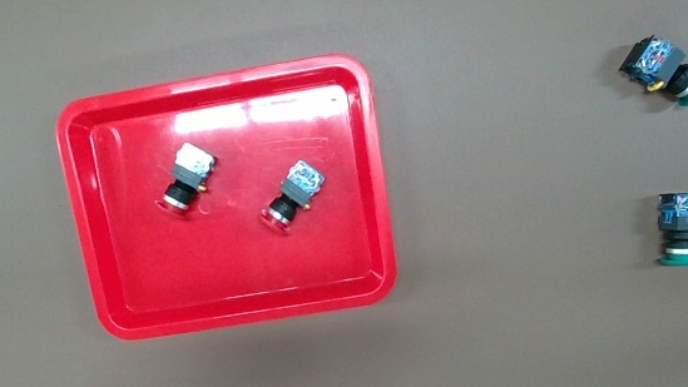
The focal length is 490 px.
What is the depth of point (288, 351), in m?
0.566
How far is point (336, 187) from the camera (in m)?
0.535
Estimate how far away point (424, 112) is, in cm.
52.2
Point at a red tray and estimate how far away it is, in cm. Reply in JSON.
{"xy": [167, 273], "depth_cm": 55.5}
